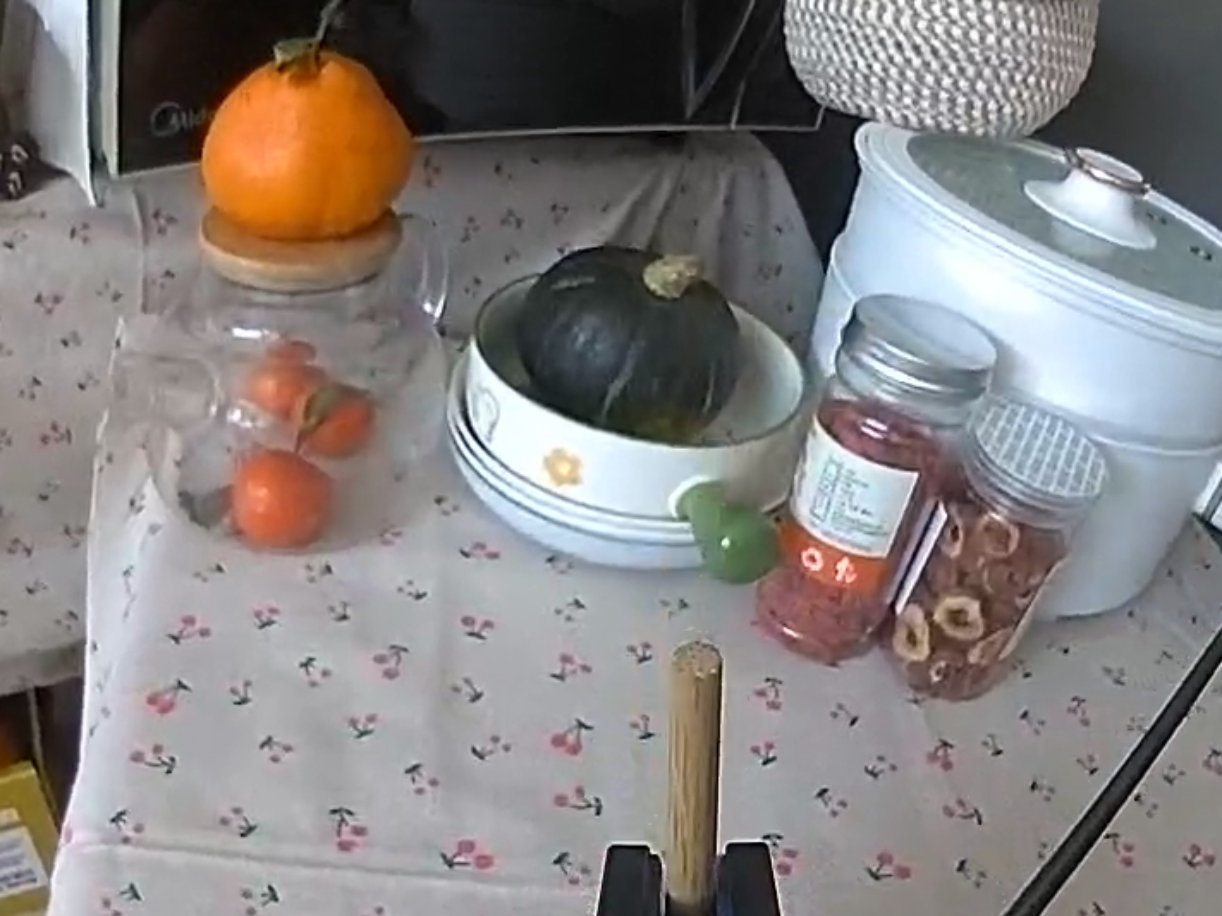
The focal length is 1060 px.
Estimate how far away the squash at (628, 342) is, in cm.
46.0
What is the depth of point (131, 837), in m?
0.308
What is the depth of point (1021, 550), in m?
0.402
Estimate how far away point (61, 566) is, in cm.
52.8
